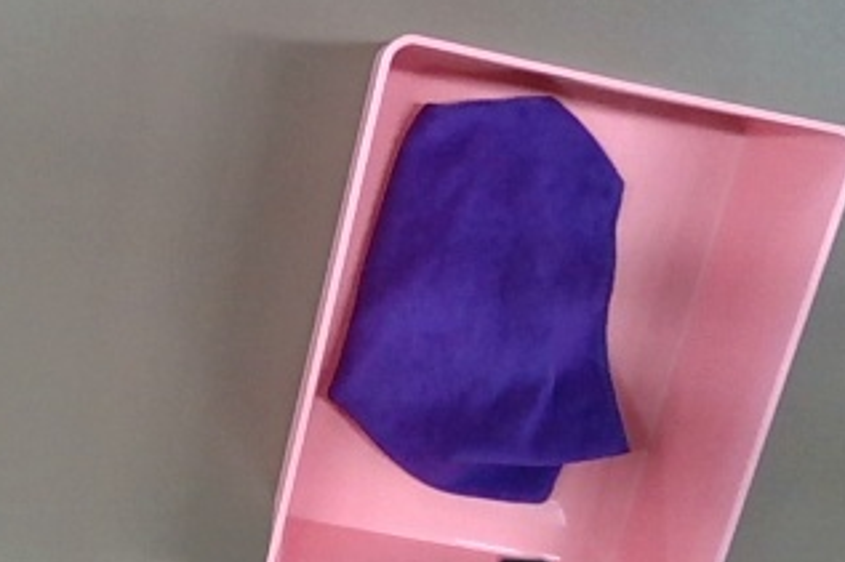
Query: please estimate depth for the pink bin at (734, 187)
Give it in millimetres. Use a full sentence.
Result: The estimated depth of the pink bin at (734, 187) from the camera is 598 millimetres.
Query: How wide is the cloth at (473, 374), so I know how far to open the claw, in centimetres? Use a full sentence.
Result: The width across the cloth at (473, 374) works out to 14.8 centimetres.
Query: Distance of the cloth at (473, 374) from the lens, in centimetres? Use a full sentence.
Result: From where the picture was taken, the cloth at (473, 374) is about 60.7 centimetres away.
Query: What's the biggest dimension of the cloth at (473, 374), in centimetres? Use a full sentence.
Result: Measured end to end, the cloth at (473, 374) is approximately 24.0 centimetres.
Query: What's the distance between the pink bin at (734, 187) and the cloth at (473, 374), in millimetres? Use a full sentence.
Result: The estimated distance from the cloth at (473, 374) to the pink bin at (734, 187) is 187 millimetres.
